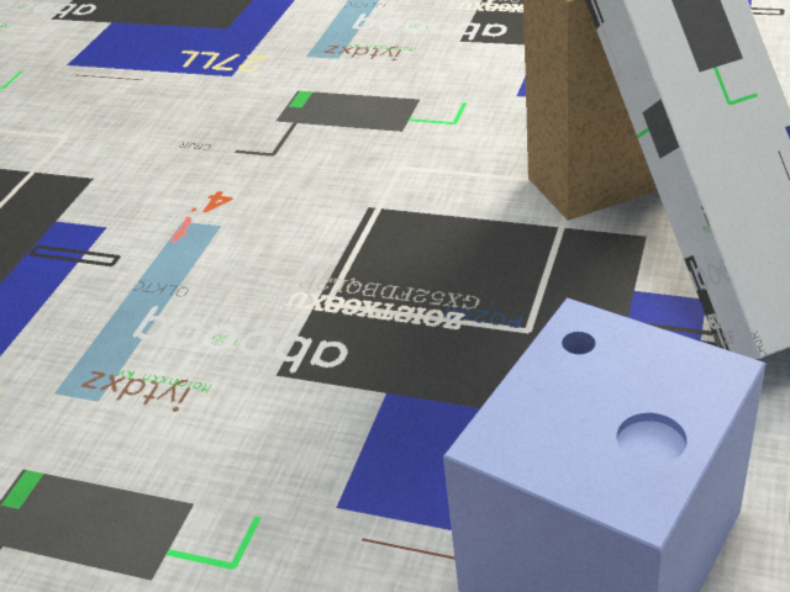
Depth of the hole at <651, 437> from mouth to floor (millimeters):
3 millimetres
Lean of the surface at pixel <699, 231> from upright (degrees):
0 deg
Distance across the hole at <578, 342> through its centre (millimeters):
9 millimetres
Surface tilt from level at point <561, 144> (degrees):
90 deg
